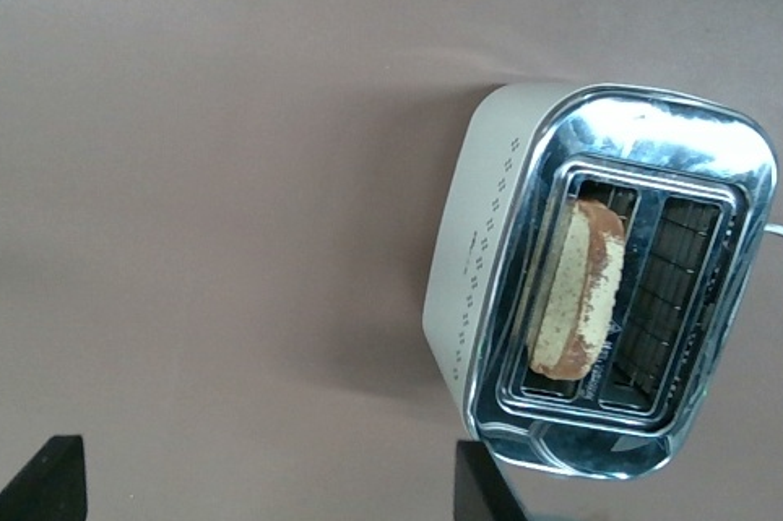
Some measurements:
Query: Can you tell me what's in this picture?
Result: A cream and chrome two-slot toaster sits on a plain greyish-brown surface with a piece of bread in one slot, and dark gripper fingers show at the bottom edge.
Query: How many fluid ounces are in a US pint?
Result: There are 16 US fluid ounces in a US pint.
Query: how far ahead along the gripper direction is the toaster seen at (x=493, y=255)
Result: 22.8 cm
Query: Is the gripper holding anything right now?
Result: No, it looks empty.
